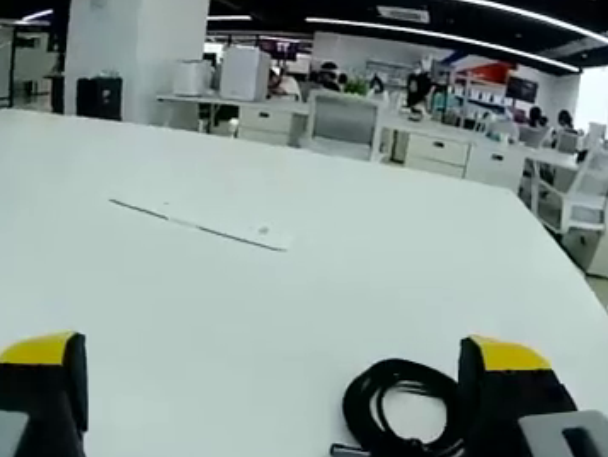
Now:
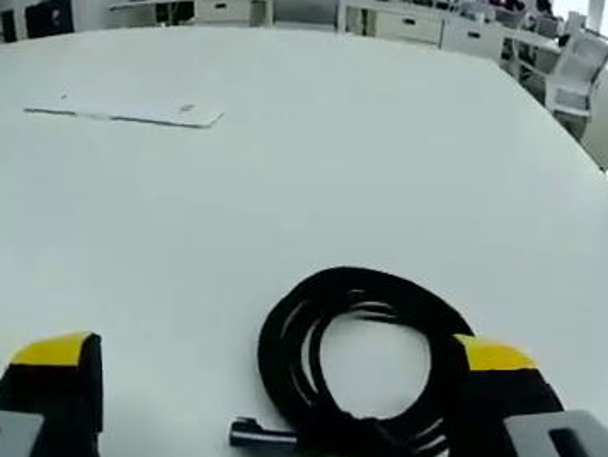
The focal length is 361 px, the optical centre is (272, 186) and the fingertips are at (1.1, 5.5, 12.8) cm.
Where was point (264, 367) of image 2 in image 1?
[348, 415]
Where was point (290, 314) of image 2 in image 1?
[364, 385]
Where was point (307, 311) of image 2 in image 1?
[373, 384]
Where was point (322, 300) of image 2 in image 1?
[380, 379]
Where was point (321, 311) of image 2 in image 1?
[380, 384]
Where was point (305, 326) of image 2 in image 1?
[372, 392]
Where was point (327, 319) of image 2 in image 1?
[385, 389]
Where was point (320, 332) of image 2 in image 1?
[381, 396]
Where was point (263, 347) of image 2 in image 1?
[346, 403]
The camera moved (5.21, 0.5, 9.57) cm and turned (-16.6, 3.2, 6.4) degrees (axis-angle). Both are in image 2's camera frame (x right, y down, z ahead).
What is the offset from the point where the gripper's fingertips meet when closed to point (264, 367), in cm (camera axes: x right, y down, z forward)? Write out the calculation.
Match in image 1: (348, 415)
Lens distortion: too large to triangulate
Depth by eye: about 13.3 cm
Right of the camera: about -0.3 cm
Down from the camera: about 7.3 cm
From the fingertips = (right, down, depth) - fingertips = (-0.3, 7.3, 13.3) - (1.1, 5.5, 12.8) = (-1.4, 1.8, 0.5) cm
Between the fingers? maybe
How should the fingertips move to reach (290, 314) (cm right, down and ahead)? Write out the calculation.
Match in image 1: (364, 385)
Lens distortion: too large to triangulate
Depth by eye: about 15.5 cm
Right of the camera: about 0.8 cm
Down from the camera: about 5.7 cm
From the fingertips = (right, down, depth) - fingertips = (0.8, 5.7, 15.5) - (1.1, 5.5, 12.8) = (-0.3, 0.2, 2.7) cm
Between the fingers? no
